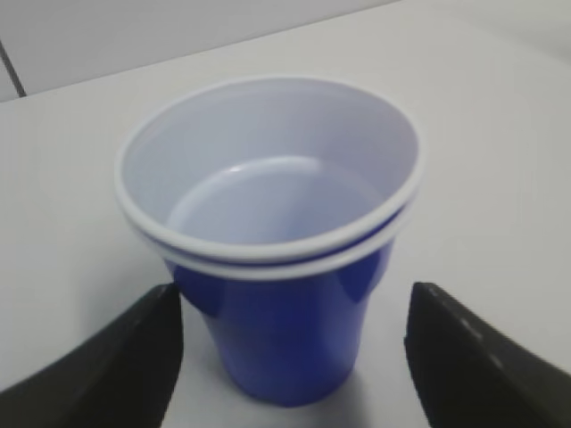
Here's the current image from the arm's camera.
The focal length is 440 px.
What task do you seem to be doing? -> I seem to be reaching to pick up a cup, or to have just let go of it.
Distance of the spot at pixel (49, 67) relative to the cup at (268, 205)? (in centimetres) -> Around 26.7 cm.
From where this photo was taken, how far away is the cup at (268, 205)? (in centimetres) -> Around 14.2 cm.
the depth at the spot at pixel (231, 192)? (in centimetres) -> Around 13.9 cm.
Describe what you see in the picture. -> A blue cup with a white interior and rim stands upright on a plain whitish surface, with two dark gripper fingers at the bottom of the view.
